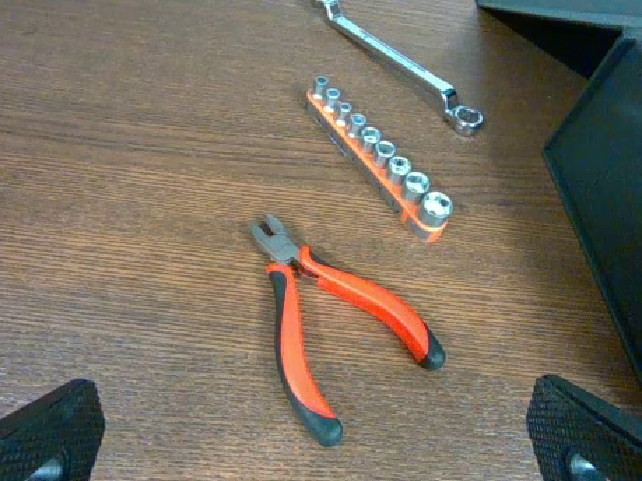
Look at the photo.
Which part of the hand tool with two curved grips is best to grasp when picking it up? Its handles, not the cutting jaws
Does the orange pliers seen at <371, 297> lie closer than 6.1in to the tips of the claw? Yes.
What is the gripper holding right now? Nothing
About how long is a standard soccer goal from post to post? A standard full-size soccer goal is about 7.32 metres wide.
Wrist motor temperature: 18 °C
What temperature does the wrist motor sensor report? 18 °C
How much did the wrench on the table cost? I can't tell the wrench's price from a photo.
